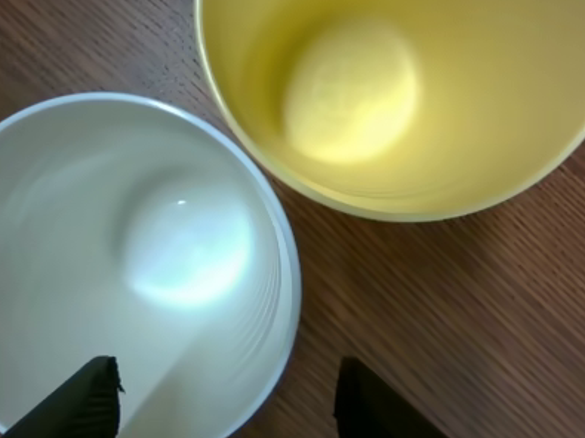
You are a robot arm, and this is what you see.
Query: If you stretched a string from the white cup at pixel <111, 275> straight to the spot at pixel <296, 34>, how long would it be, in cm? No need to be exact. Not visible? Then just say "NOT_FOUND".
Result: 11 cm
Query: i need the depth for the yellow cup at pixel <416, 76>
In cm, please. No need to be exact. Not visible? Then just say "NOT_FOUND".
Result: 17 cm
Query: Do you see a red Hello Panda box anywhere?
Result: Nope
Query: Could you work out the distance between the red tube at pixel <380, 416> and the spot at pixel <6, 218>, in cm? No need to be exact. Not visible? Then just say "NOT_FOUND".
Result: NOT_FOUND
